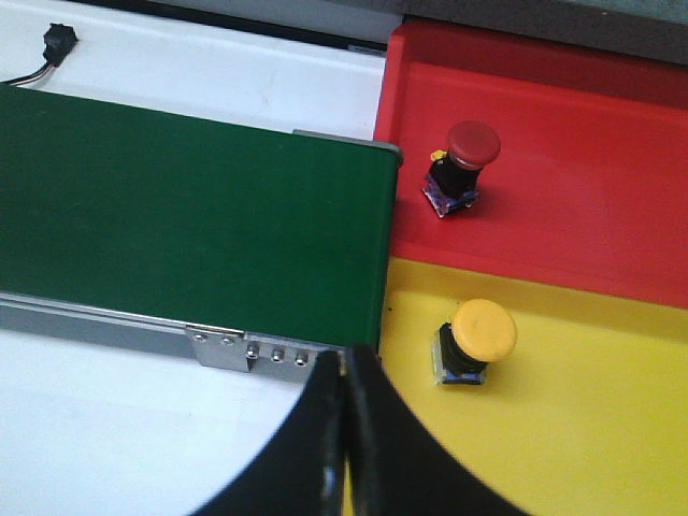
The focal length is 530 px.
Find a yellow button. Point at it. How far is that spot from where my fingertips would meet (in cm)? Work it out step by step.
Where the fingertips would meet: pixel (354, 390), depth ≈ 11.7 cm
Yellow button: pixel (484, 328), depth ≈ 31.0 cm
Ahead = object depth − fingertip depth = 31.0 − 11.7 = 19.3 cm
Right of the fingertips ≈ 8.1 cm
Down from the fingertips ≈ 1.6 cm
Distance = √(ahead² + right² + down²) = √(19.3² + 8.1² + 1.6²) = 21.0 cm
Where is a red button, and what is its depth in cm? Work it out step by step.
Position in the image: (474, 140)
Opposite edges: (448, 144), (500, 144)
Apparent size = 500 − 448 = 52 px
Actual size ≈ 3.6 cm
Distance = focal length × actual size / apparent size = 530 × 3.6 / 52 = 36.7 cm
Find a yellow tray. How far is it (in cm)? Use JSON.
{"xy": [574, 429], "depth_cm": 35.5}
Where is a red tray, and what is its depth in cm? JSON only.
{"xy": [582, 209], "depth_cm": 44.5}
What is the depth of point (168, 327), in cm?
30.7
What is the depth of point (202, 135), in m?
0.37
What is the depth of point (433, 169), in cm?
41.3
